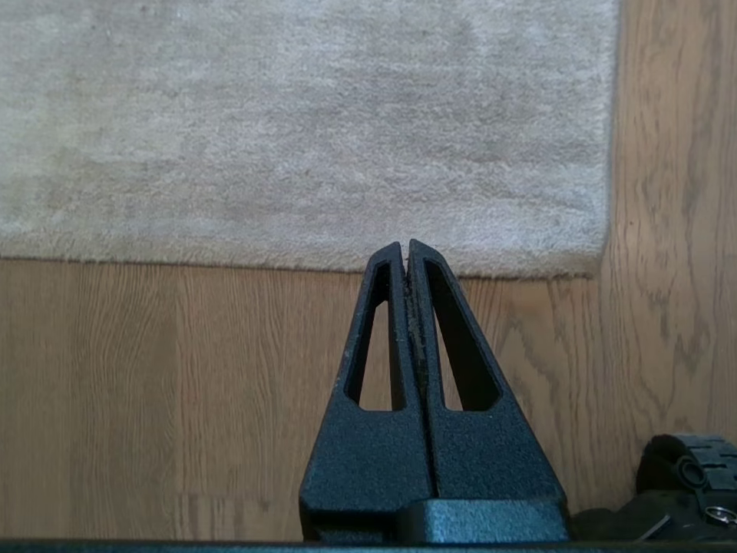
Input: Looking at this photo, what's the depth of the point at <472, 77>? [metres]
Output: 0.569 metres
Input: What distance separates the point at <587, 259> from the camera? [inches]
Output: 22.1 inches
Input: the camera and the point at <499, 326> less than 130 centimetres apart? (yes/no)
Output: yes
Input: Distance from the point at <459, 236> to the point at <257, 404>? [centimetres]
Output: 31.1 centimetres
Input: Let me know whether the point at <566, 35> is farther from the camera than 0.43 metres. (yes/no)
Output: yes
